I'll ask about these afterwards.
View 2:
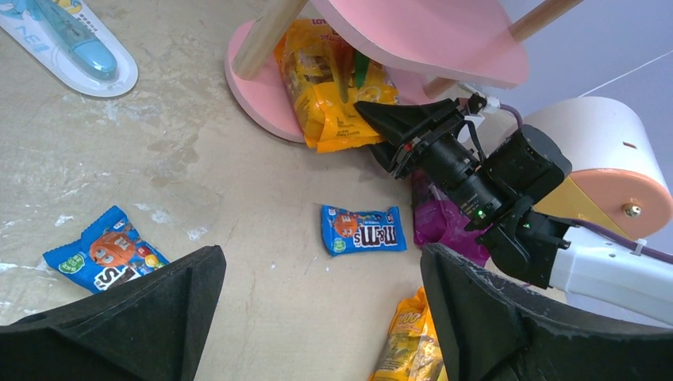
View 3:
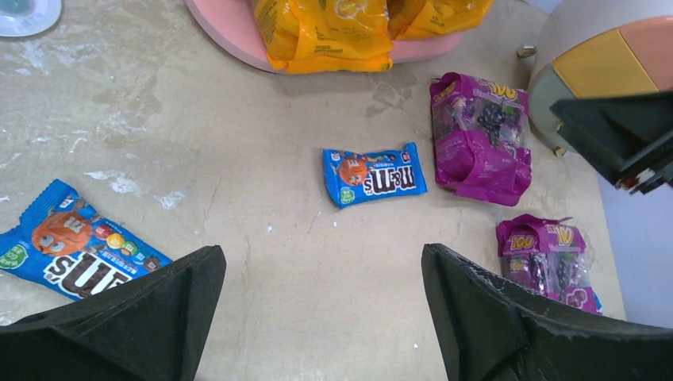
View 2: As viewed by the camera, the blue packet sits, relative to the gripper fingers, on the left.
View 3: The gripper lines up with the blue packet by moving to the left.
